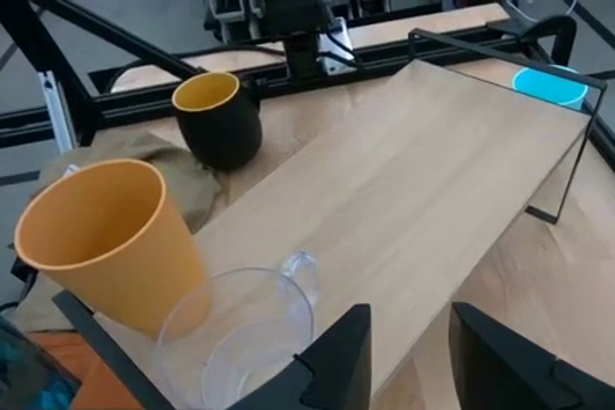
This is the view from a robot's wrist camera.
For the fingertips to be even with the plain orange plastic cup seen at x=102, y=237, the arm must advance 0.16m.
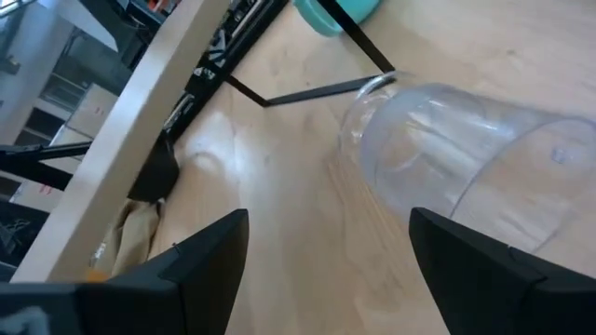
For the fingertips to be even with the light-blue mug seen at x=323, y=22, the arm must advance 0.22m.
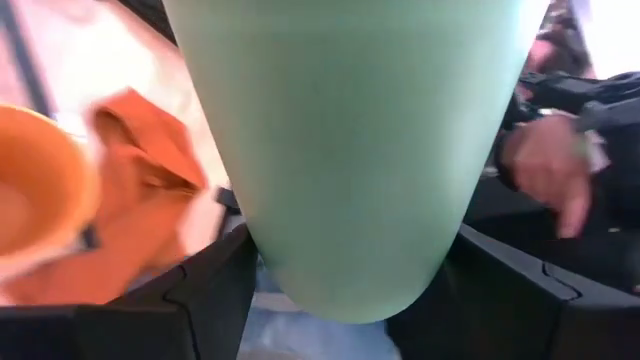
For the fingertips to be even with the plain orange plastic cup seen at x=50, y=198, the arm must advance 0.09m.
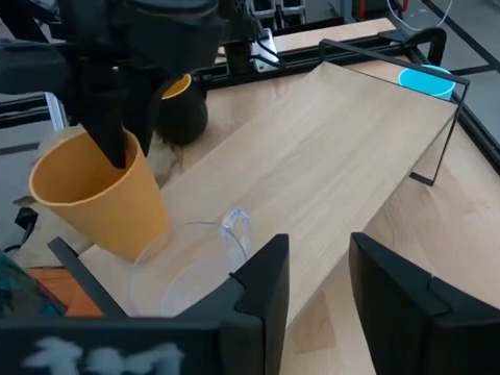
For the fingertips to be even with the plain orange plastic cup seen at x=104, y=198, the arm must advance 0.12m.
